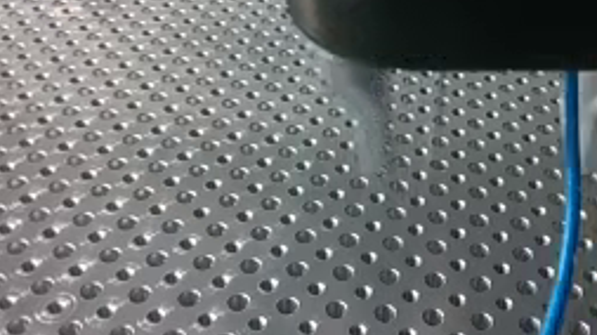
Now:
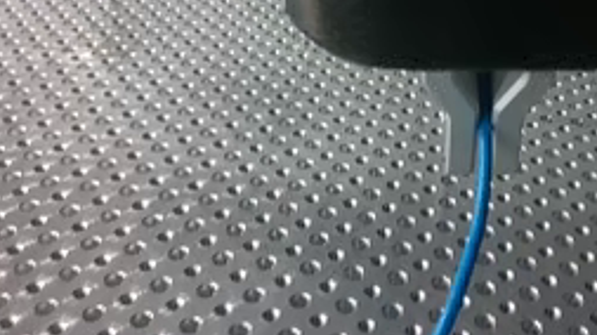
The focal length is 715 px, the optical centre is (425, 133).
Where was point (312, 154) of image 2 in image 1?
[308, 99]
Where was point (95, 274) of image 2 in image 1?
[108, 219]
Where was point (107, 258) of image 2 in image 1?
[118, 203]
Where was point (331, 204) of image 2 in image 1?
[329, 146]
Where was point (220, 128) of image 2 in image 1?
[216, 76]
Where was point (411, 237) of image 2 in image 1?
[407, 175]
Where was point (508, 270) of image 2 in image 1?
[500, 203]
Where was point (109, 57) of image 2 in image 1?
[99, 9]
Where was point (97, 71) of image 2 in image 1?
[89, 24]
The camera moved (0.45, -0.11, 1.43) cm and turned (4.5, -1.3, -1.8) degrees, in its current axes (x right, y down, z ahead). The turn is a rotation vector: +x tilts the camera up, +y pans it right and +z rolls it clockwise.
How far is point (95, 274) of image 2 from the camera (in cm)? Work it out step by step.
In image 1: (108, 219)
Lens distortion: small
With the camera's turn undone = (108, 219) rotated by (-4.5, 1.3, 1.8) degrees = (120, 266)
Shift in x = 120 − 95 = 25 px
Pixels from centre = 120 − 425 = -305 px
Depth = (focal length × move right − pixels from centre × move ahead) ÷ shift = (715 × 0.45 − (-305) × 1.43) ÷ 25 = (321.75 − (-436.15)) ÷ 25 = 757.9 ÷ 25 = 30.3 cm
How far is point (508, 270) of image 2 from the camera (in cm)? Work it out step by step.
In image 1: (500, 203)
Lens distortion: small
With the camera's turn undone = (500, 203) rotated by (-4.5, 1.3, 1.8) degrees = (514, 263)
Shift in y = 263 − 270 = -7 px, too small to triangulate
Estimated depth ≈ 33.6 cm
